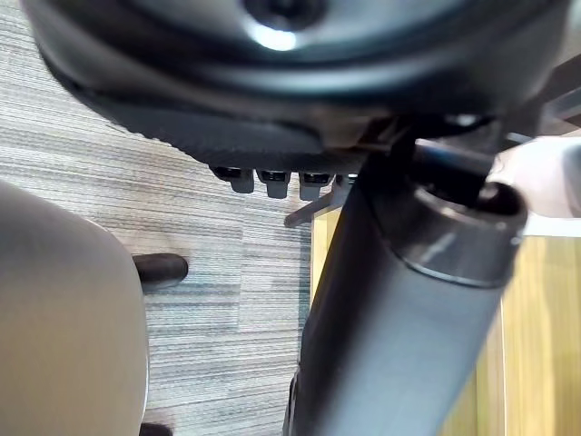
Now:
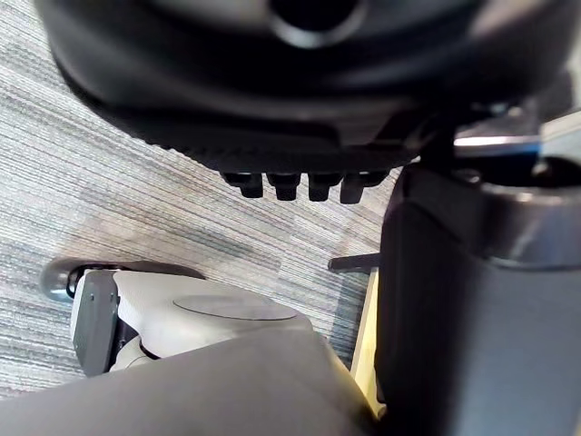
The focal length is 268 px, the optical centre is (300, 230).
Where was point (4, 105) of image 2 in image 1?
out of view
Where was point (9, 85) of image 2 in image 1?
out of view
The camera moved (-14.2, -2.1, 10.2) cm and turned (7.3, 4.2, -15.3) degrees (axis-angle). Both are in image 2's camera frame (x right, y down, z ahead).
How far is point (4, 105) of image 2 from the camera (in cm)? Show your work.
Same point in image 1: out of view, so can't triangulate
Estimated depth: about 32.7 cm
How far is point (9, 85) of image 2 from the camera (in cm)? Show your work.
Same point in image 1: out of view, so can't triangulate
Estimated depth: about 32.9 cm
